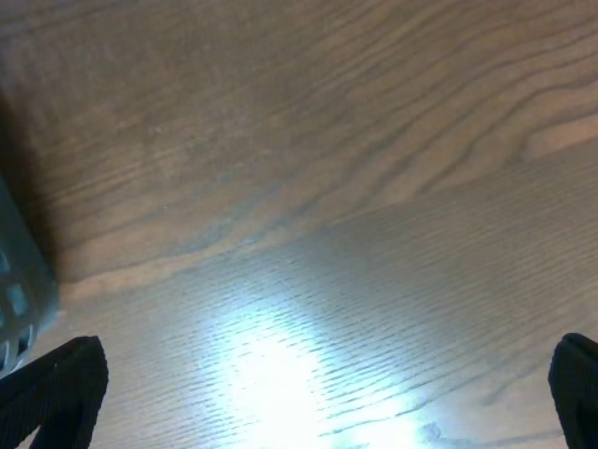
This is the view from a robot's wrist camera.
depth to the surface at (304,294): 31cm.
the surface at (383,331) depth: 31cm.
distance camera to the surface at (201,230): 31cm.
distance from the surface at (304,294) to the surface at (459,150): 16cm.
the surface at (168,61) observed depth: 29cm.
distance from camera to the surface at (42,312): 30cm.
